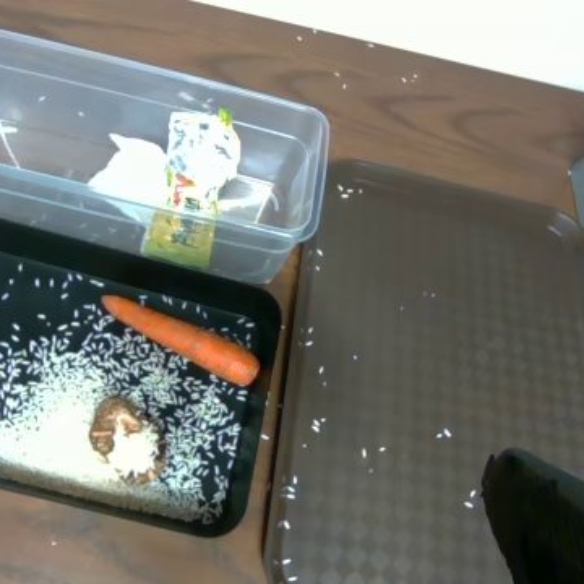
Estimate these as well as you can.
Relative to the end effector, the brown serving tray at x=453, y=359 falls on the right.
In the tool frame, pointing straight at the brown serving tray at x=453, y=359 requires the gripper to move down.
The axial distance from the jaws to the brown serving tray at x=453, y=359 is 0.317 metres.
